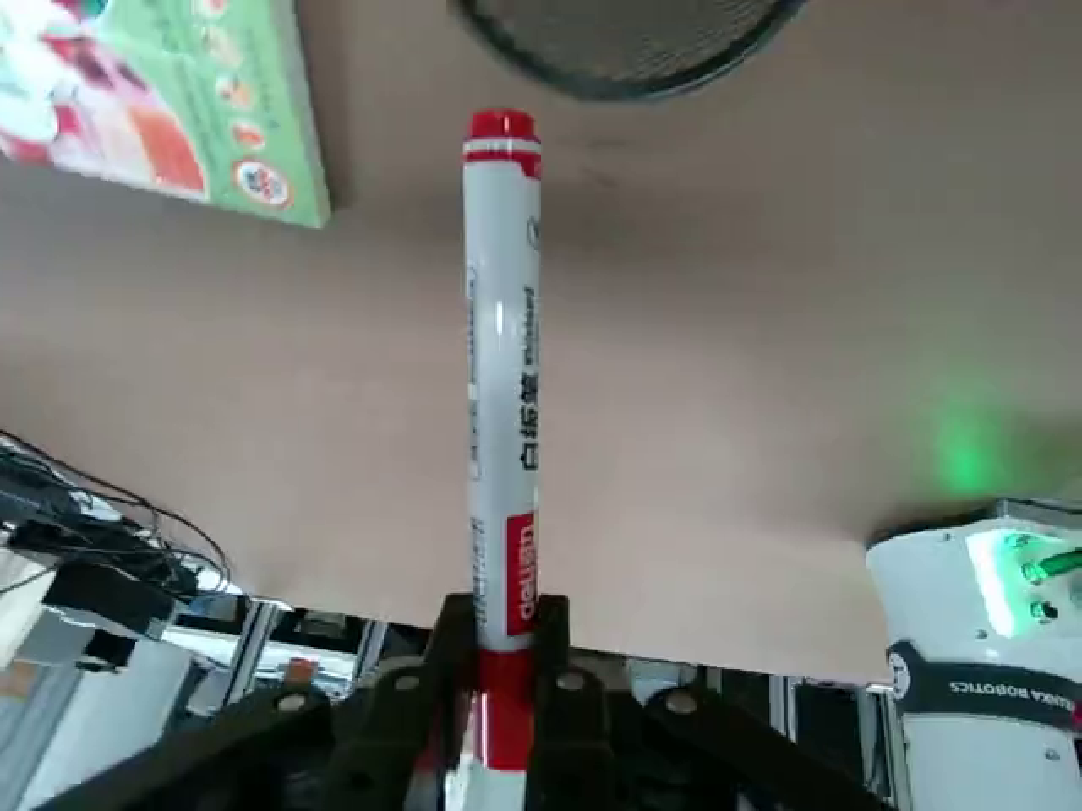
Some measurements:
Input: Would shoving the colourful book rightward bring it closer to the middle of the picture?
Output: yes
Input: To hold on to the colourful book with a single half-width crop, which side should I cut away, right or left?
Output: right
